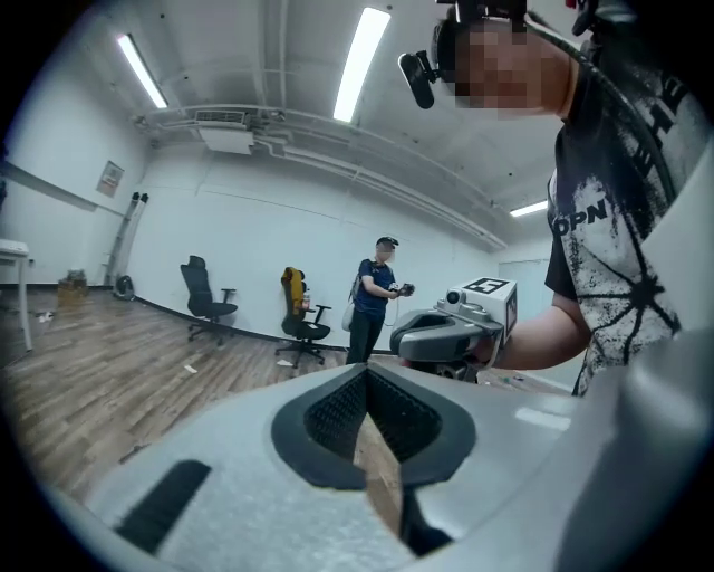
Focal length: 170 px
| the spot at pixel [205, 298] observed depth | 178 centimetres |
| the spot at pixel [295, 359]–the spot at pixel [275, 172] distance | 300 centimetres |
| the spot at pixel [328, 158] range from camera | 205 centimetres |
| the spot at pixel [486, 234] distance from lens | 302 centimetres |
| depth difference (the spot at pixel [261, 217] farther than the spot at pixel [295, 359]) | 33 centimetres |
